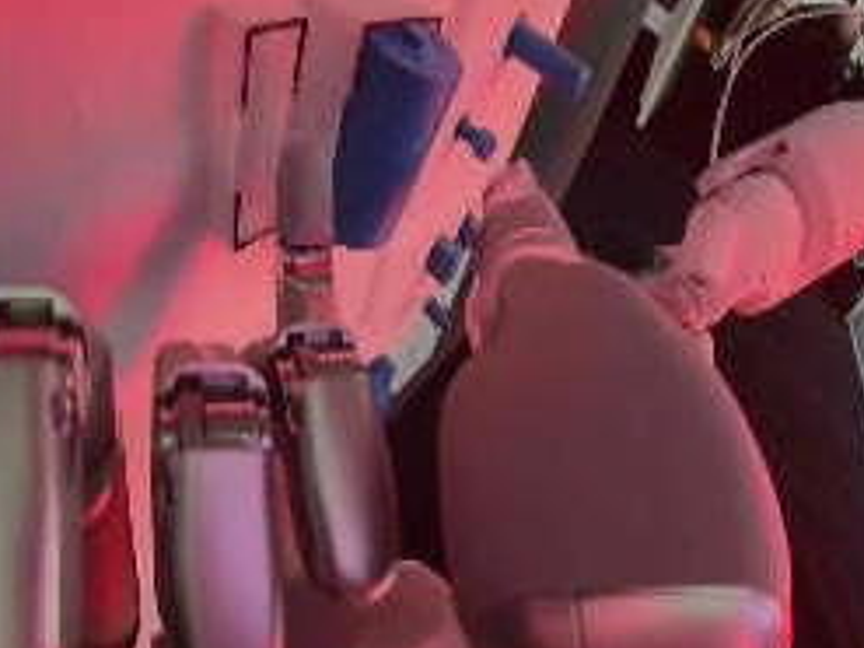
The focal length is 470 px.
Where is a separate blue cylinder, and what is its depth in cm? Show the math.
Pixel: (404, 85)
Endpoints: (345, 119), (428, 147)
Apparent size = √((428 − 345)² + (147 − 119)²) = 88 px
Actual size ≈ 2.6 cm
Distance = focal length × actual size ÷ apparent size = 470 × 2.6 ÷ 88 = 13.9 cm
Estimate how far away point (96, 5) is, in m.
0.08
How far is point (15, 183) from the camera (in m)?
0.08
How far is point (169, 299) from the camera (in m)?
0.14
